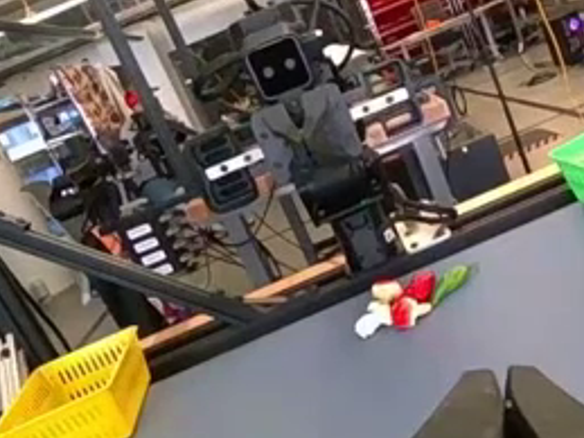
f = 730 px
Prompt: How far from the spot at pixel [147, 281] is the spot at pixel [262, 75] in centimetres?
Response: Just about 34.2 cm.

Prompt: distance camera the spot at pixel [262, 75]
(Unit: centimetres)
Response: 57.8 cm from the camera.

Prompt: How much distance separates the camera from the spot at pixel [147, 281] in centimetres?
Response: Maybe 83.7 cm.

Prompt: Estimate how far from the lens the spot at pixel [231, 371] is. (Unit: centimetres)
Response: About 77.2 cm.

